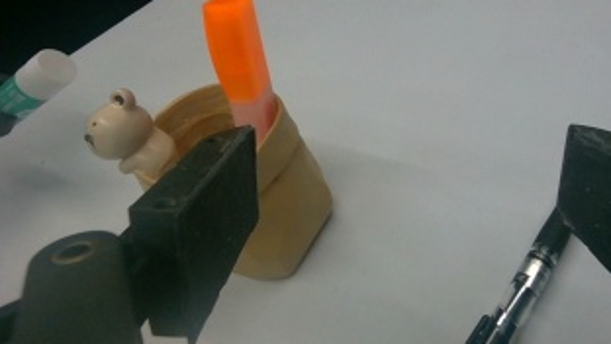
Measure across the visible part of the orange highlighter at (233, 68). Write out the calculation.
Real size ≈ 2.0 cm
Edge pixels: (215, 73), (265, 62)
Size in pixels = √((265 − 215)² + (73 − 62)²) = 51 px
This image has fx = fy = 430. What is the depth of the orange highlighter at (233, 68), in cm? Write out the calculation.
Depth = focal length × real size ÷ size in pixels = 430 × 2.0 ÷ 51 = 16.9 cm
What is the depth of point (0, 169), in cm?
36.6
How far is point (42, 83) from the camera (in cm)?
25.5
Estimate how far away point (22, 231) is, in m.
0.294
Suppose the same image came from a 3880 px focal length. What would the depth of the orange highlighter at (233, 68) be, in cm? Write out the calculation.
Depth = focal length × real size ÷ size in pixels = 3880 × 2.0 ÷ 51 = 152.2 cm
